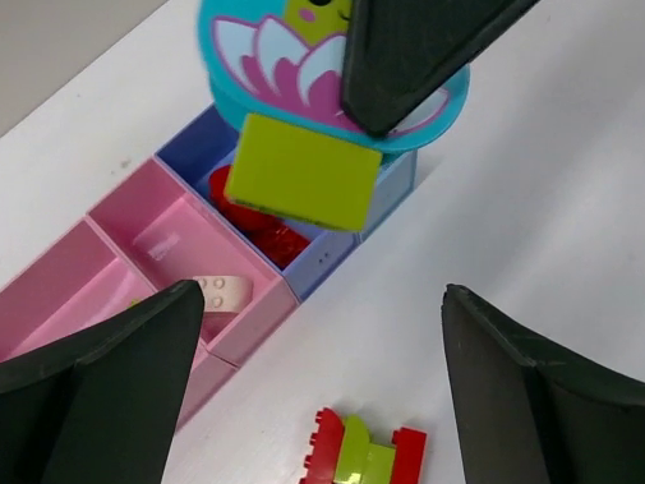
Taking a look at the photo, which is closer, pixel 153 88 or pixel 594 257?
pixel 594 257

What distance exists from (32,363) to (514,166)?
1.458ft

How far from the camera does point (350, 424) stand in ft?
1.191

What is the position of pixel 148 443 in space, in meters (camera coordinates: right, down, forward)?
(-0.039, 0.045, 0.113)

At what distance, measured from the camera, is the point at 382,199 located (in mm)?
418

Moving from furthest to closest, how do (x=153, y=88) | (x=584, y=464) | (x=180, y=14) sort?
(x=180, y=14)
(x=153, y=88)
(x=584, y=464)

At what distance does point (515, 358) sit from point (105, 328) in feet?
0.267

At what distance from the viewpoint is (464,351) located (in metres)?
0.119

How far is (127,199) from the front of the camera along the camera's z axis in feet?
1.435

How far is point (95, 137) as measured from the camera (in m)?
0.538

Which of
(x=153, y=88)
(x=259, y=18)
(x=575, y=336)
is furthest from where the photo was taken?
(x=153, y=88)

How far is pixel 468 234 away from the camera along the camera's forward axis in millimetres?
439

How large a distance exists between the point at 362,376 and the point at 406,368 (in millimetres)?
36

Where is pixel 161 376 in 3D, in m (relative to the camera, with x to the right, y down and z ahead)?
(-0.038, 0.032, 0.120)

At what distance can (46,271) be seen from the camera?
421mm

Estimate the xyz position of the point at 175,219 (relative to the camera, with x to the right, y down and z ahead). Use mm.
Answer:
(-140, -22, 482)

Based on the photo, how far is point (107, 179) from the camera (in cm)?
51.5

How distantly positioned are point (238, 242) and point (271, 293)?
0.061 m

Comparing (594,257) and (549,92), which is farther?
(549,92)

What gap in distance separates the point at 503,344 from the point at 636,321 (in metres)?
0.370

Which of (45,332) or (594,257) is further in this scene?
(45,332)

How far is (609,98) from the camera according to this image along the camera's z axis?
0.472m
